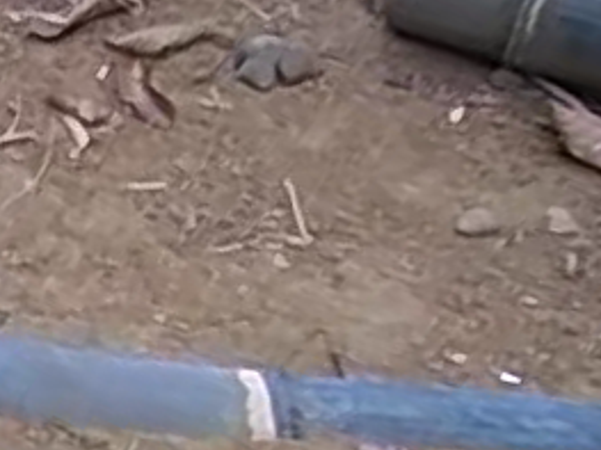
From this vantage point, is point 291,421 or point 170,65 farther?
point 170,65

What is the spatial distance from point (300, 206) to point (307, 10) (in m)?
0.214

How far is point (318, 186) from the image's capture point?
2.934 ft

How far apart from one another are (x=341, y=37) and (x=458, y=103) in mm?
102

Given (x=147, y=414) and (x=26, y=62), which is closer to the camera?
(x=147, y=414)

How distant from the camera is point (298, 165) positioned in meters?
0.907

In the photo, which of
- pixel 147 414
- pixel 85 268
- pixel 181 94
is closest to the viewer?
pixel 147 414

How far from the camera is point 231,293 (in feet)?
2.671

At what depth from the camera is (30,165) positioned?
0.885 m

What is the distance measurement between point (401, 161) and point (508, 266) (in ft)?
0.365

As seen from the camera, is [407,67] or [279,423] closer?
[279,423]

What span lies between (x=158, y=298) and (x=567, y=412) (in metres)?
0.316

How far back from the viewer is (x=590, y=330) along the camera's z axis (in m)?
0.816

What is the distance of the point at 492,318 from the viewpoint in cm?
81.4

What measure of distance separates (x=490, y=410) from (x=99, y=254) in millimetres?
352

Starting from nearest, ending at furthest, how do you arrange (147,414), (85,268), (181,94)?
(147,414) < (85,268) < (181,94)

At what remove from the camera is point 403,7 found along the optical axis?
39.91 inches

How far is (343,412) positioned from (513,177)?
1.442 feet

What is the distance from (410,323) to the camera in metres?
0.802

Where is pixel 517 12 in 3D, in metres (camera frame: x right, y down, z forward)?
(0.146, -0.143, 0.970)

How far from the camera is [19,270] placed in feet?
2.642

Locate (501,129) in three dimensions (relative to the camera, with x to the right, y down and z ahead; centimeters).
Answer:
(13.2, -6.3, 94.4)

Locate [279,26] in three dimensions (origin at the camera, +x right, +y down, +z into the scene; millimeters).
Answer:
(-15, -143, 1017)
